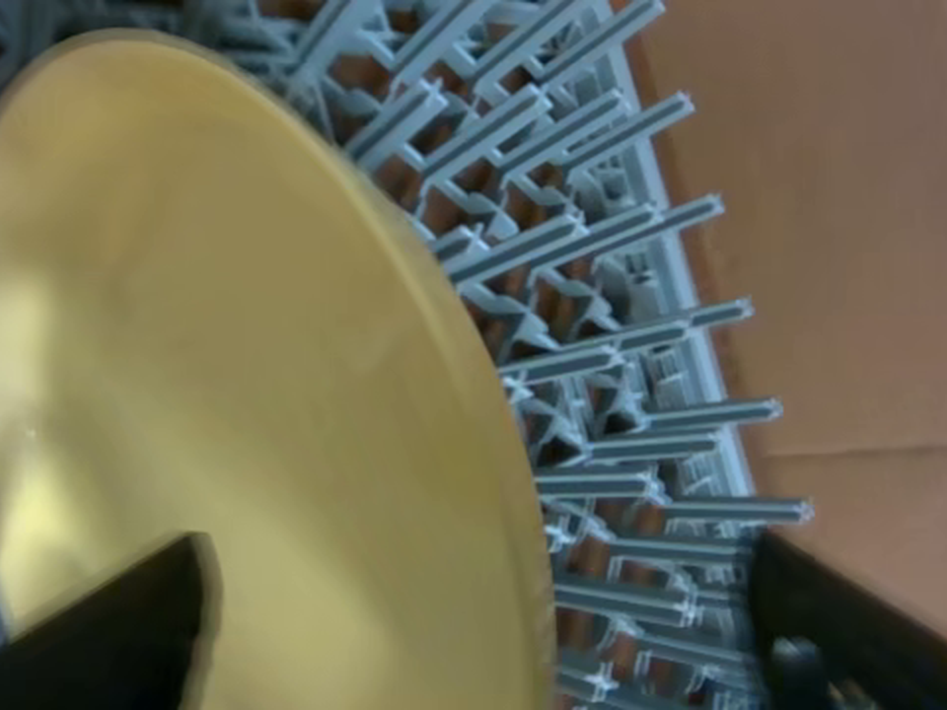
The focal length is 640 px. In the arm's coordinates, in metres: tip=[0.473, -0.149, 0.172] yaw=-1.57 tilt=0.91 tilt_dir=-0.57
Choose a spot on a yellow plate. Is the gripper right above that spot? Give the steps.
Yellow plate: pixel (223, 371)
Where the gripper would land: (460, 586)
Error right in the image: about -0.026 m
Error up in the image: about 0.040 m
Image right, in the arm's axes = (cos(yaw), sin(yaw)) = (cos(-1.57), sin(-1.57)) = (0.001, -1.000)
Image up, in the arm's axes = (-sin(yaw), cos(yaw)) = (1.000, 0.001)
Move = error right * image right + error up * image up = -0.026 * (0.001, -1.000) + 0.040 * (1.000, 0.001) = (0.040, 0.026) m
Target = tip + move = (0.473, -0.149) + (0.040, 0.026) = (0.513, -0.123) m
Distance to move = sqrt(0.040^2 + 0.026^2) = 0.048 m
Lined up (within 0.02 m)? 0.048 >= 0.02, so no
